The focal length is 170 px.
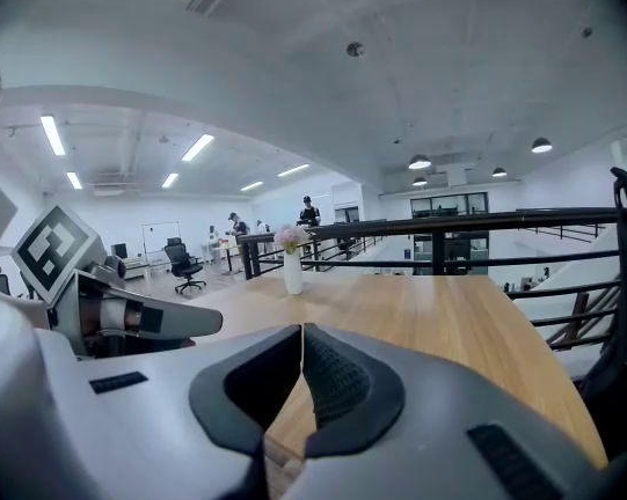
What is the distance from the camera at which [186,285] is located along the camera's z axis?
3.101 metres

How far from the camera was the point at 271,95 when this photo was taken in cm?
172.2

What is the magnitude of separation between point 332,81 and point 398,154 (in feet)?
10.367

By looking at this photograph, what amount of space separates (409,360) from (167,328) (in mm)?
160

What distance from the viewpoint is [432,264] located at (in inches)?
31.43

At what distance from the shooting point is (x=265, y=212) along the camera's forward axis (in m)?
5.590

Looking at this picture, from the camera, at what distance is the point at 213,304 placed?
651mm

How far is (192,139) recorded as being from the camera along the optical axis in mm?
2942

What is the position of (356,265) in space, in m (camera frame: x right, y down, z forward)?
(0.260, 0.096, 1.047)

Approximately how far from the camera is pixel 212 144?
3.320 metres

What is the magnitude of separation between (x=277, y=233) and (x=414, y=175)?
20.531 ft

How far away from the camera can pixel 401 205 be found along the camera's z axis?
575.1cm

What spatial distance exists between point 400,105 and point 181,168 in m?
5.702

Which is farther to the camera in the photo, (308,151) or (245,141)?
(245,141)

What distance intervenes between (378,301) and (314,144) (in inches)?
104.83

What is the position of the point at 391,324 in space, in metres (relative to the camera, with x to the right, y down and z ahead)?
(0.208, 0.201, 0.434)

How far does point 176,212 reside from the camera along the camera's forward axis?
466.3 centimetres

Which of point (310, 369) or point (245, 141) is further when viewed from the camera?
point (245, 141)

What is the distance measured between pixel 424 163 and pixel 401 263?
369.4 centimetres

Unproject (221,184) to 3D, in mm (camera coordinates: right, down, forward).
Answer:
(-3154, -2244, 5321)

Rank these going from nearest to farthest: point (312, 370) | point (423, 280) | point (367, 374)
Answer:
point (367, 374), point (312, 370), point (423, 280)

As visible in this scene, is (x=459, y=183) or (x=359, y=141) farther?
(x=459, y=183)

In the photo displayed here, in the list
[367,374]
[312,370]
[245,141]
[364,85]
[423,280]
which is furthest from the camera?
[245,141]
